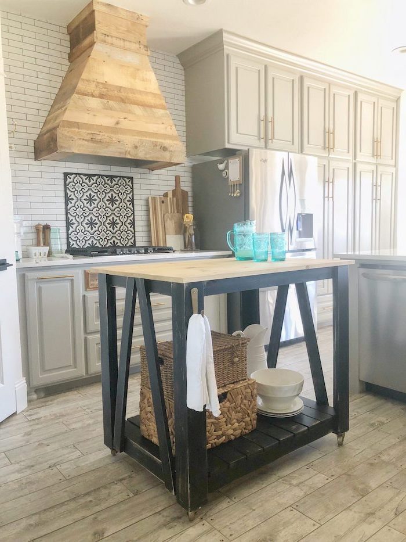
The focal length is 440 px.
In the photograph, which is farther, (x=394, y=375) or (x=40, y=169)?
(x=40, y=169)

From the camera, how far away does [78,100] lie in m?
3.02

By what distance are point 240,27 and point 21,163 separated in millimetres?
2032

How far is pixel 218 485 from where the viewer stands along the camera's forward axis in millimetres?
1648

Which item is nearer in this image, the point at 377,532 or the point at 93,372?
the point at 377,532

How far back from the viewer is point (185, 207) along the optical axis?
4.14 meters

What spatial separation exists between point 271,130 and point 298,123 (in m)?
0.42

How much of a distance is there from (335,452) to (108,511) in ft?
3.45

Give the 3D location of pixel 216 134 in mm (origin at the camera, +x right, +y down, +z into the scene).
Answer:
(112, -1174, 3807)

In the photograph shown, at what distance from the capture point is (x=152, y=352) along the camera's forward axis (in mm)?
1695

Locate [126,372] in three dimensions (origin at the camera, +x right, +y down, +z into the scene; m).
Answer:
(-0.33, 0.44, 1.90)

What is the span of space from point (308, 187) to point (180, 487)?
3110mm

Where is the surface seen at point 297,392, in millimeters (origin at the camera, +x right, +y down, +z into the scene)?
(438, 566, 2055)

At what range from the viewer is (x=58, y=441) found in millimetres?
2248

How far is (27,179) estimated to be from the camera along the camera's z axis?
327cm

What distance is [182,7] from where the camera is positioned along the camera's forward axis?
125 inches

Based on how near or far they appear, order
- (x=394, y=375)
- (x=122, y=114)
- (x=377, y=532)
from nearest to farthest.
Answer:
(x=377, y=532) < (x=394, y=375) < (x=122, y=114)

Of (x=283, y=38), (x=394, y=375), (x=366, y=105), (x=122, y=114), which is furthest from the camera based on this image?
(x=366, y=105)

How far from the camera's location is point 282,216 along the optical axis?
3.88 meters

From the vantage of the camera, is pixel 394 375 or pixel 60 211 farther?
pixel 60 211

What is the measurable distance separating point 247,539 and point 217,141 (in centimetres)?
306

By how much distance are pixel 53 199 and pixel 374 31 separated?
2998mm

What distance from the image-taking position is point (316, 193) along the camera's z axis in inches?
165
